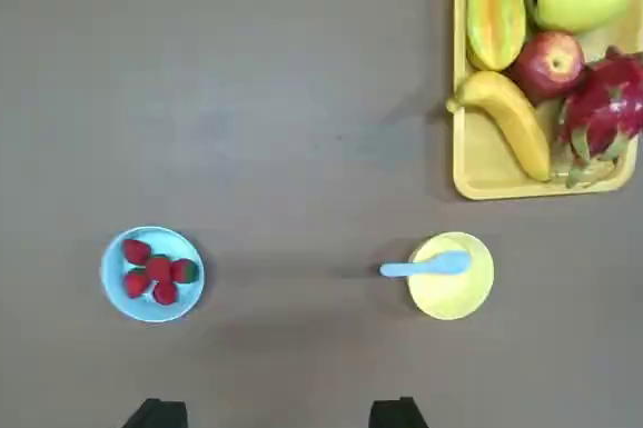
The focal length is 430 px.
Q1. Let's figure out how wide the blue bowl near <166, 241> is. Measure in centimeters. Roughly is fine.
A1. 12 cm

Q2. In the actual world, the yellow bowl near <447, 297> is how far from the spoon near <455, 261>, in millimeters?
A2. 52 mm

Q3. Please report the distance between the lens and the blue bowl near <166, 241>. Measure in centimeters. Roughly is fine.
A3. 55 cm

